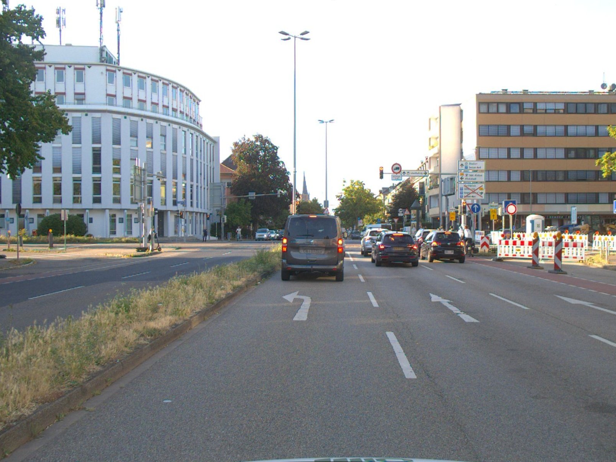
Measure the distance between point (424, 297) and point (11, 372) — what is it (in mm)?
10026

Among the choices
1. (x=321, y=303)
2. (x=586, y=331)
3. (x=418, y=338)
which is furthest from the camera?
(x=321, y=303)

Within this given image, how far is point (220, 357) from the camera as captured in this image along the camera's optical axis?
24.3 ft

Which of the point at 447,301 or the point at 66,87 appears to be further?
the point at 66,87

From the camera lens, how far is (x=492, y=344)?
8373 mm

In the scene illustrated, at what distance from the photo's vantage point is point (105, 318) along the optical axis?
8.59 metres

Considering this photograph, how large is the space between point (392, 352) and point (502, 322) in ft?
11.1

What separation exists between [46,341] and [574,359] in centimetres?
604

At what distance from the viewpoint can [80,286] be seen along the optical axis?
1731 centimetres

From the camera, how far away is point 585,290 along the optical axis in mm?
15930

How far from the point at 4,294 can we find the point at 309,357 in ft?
35.9

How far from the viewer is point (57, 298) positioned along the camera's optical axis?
14202 mm

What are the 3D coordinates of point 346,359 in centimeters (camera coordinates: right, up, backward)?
(46, -144, -733)

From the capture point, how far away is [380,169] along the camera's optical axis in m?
43.6

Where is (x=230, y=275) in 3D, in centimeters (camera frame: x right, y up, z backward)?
(-204, -113, -1649)

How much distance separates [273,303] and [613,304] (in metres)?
7.15

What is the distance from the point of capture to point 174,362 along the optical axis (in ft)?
23.5

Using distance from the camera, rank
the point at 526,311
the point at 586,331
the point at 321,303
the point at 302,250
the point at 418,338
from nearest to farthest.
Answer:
the point at 418,338
the point at 586,331
the point at 526,311
the point at 321,303
the point at 302,250

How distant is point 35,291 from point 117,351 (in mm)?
10563

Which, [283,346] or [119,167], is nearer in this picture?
[283,346]

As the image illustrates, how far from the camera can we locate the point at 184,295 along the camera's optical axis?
11.2 m

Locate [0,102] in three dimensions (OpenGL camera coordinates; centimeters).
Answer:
(-1281, 513, -2643)

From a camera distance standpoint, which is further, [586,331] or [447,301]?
[447,301]
